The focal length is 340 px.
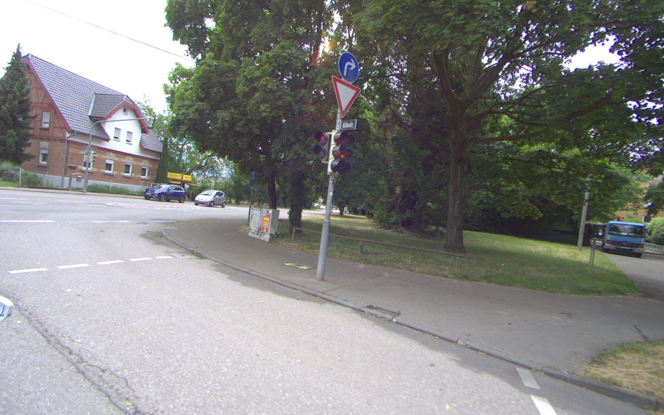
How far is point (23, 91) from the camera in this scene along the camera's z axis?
85.1ft

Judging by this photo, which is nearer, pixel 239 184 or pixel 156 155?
pixel 156 155

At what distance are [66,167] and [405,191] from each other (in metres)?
27.6

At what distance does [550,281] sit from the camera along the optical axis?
31.7 feet

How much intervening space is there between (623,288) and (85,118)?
37.6m

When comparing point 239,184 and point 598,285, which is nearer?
point 598,285

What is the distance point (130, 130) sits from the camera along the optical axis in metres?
33.7

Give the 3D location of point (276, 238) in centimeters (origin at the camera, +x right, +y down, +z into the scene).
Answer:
(-200, 74, 1196)

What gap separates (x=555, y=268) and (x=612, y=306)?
200 inches

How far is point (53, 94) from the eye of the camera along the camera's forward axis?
28293 millimetres

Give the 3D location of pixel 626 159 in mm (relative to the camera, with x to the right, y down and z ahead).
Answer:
(11891, -2232, 13843)

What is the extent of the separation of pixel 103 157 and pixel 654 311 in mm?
37512

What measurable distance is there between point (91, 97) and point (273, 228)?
1250 inches

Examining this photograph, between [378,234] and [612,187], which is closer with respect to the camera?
[612,187]

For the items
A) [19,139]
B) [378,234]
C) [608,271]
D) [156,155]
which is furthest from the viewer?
[156,155]

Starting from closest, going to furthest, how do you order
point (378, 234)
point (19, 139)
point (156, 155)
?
1. point (378, 234)
2. point (19, 139)
3. point (156, 155)

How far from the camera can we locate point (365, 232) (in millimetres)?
20149

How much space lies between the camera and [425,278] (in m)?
8.74

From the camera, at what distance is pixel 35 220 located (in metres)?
10.4

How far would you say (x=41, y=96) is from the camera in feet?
94.1

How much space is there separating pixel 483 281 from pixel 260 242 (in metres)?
6.98

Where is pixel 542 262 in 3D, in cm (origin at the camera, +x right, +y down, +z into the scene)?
(838, 177, 1370)

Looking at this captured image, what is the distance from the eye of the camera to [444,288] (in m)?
7.73
